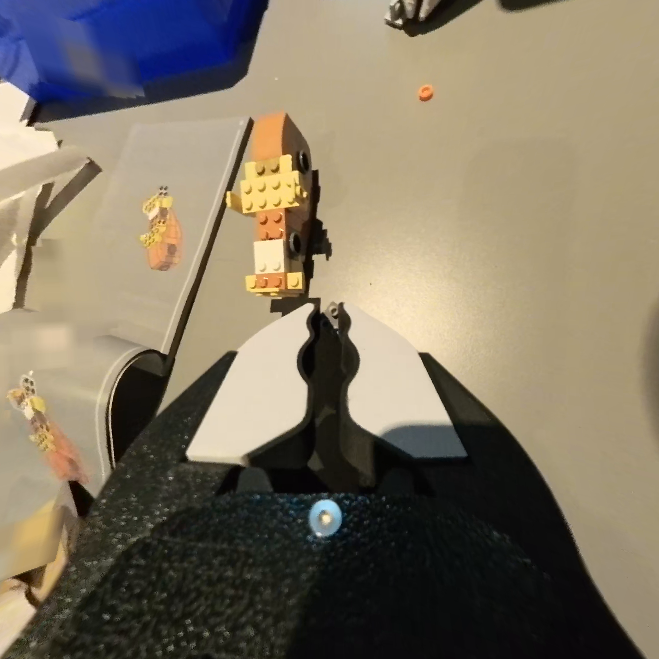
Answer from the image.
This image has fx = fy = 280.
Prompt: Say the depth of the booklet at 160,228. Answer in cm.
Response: 21

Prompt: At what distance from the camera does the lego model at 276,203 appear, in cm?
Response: 14

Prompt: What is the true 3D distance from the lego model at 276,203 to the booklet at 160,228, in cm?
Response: 12

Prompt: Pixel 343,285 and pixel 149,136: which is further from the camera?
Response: pixel 149,136

